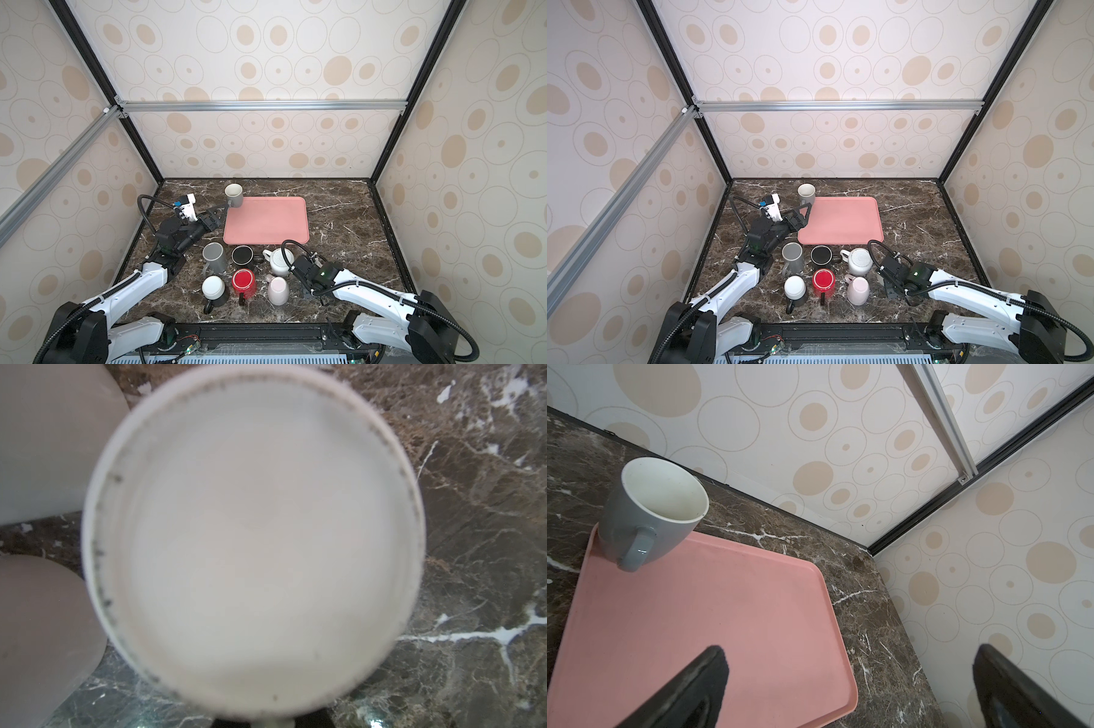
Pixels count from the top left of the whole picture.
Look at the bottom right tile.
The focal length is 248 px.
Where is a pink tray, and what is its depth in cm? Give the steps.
Pixel: (708, 624)
Opposite edges: (563, 634), (840, 634)
Span in the image = 840 - 563 = 277 px
Actual span ≈ 37.7 cm
Distance = focal length × actual span / span in the image = 248 × 37.7 / 277 = 33.8 cm
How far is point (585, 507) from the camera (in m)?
0.284
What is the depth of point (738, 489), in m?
0.544
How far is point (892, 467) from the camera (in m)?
0.694
